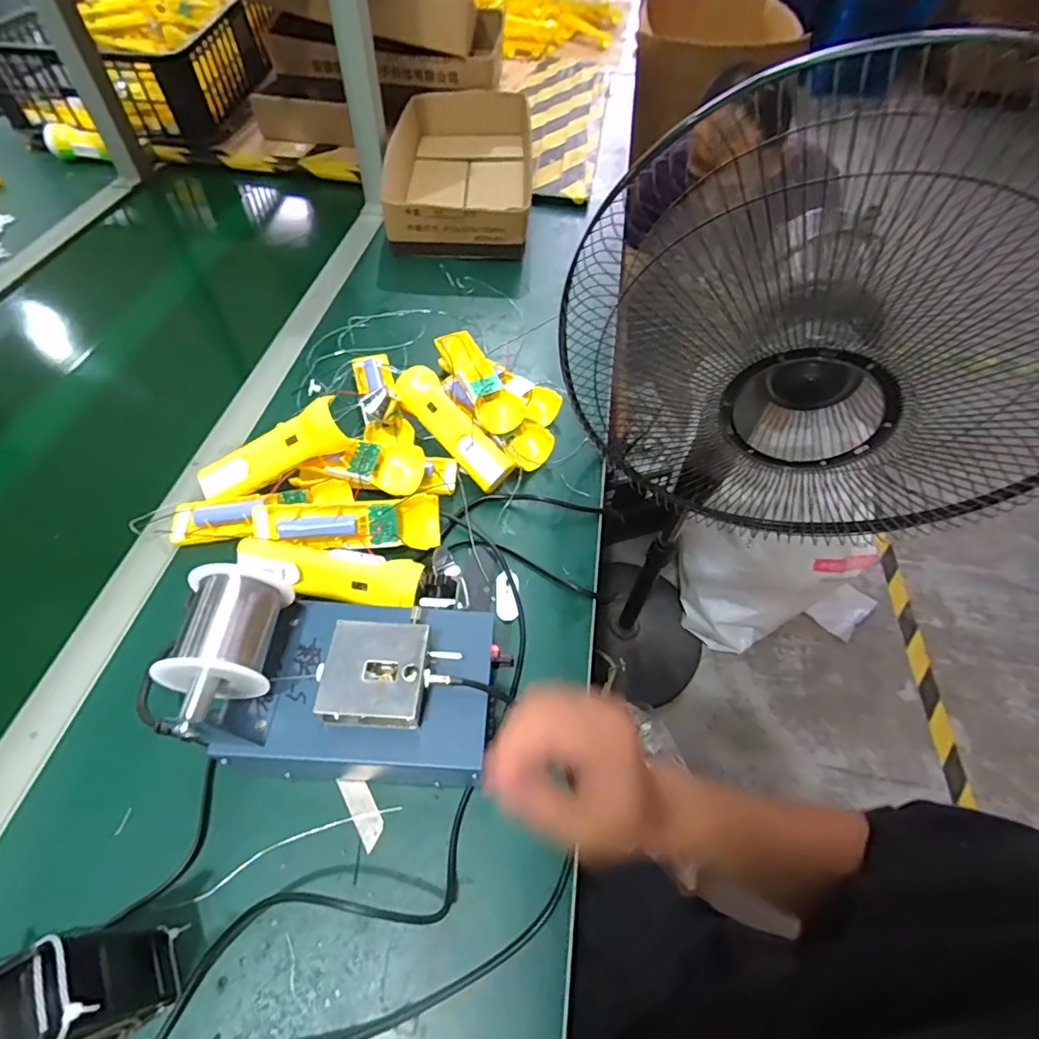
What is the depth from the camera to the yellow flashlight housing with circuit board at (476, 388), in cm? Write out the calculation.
Edges: (440, 336), (513, 432)
Physical span across the line of sight ≈ 13.9 cm
Span in pixels = √((513 - 440)² + (432 - 336)²) = 121 px
Focal length ≈ 520 px
Depth = focal length × physical span / span in pixels = 520 × 13.9 / 121 = 59.7 cm
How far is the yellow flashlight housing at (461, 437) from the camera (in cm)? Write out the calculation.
Edges: (401, 372), (505, 479)
Physical span across the line of sight ≈ 16.3 cm
Span in pixels = √((505 - 401)² + (479 - 372)²) = 149 px
Depth = focal length × physical span / span in pixels = 520 × 16.3 / 149 = 56.9 cm
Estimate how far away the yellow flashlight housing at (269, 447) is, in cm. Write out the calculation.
Edges: (199, 488), (335, 421)
Physical span across the line of sight ≈ 14.8 cm
Span in pixels = √((335 - 199)² + (488 - 421)²) = 152 px
Depth = focal length × physical span / span in pixels = 520 × 14.8 / 152 = 50.6 cm
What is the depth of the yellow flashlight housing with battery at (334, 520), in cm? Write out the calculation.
Edges: (251, 521), (440, 521)
Physical span across the line of sight ≈ 18.0 cm
Span in pixels = 440 - 251 = 189 px
Depth = focal length × physical span / span in pixels = 520 × 18.0 / 189 = 49.5 cm
